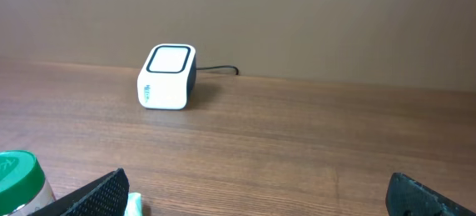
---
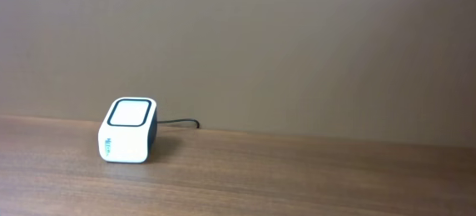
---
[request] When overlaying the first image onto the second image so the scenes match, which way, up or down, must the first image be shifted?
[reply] down
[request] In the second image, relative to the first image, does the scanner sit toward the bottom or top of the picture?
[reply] bottom
